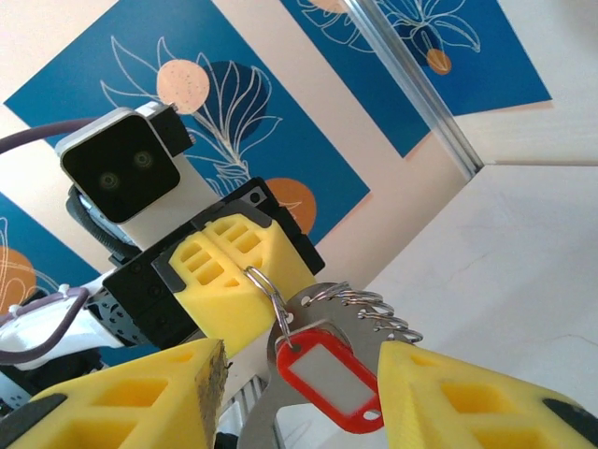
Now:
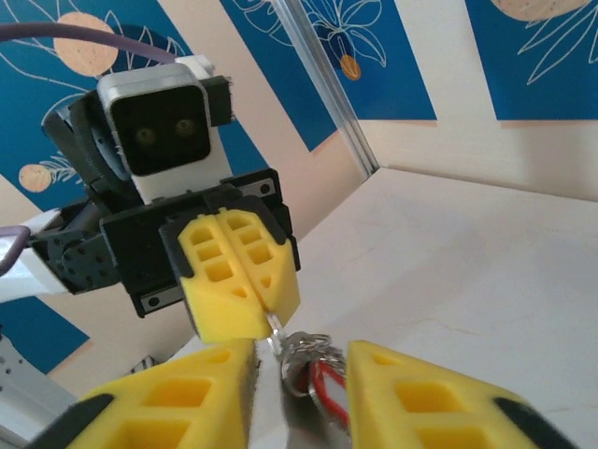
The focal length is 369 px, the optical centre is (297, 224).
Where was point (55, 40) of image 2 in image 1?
[158, 87]
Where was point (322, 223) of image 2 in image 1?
[423, 231]
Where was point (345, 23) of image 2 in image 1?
[428, 15]
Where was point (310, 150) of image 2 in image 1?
[403, 156]
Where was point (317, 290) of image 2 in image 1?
[423, 305]
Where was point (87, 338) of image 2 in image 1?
hidden
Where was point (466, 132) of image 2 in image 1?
[595, 106]
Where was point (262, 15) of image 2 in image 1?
[339, 27]
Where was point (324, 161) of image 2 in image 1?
[419, 166]
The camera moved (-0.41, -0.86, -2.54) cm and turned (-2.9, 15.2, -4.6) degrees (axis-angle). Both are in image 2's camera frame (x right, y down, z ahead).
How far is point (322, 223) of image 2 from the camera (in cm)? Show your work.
In image 1: (423, 231)
Lens distortion: small
Corrected for the turn = (423, 231) rotated by (2.9, -15.2, 4.6) degrees = (320, 218)
Disparity in y = 218 - 223 = -5 px, too small to triangulate
Depth ~ 89.3 cm
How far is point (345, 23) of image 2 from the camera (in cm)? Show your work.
In image 1: (428, 15)
Lens distortion: small
Corrected for the turn = (428, 15) rotated by (2.9, -15.2, 4.6) degrees = (343, 11)
Disparity in y = 11 - 23 = -12 px
Pixels from centre = 11 - 224 = -213 px
Depth = (focal length * move down - pixels from centre * move ahead) / disparity = (369 * (-0.86) - (-213) * (-2.54)) / (-12) = (-317.34 - 541.02) / (-12) = -858.36 / (-12) = 71.5 cm
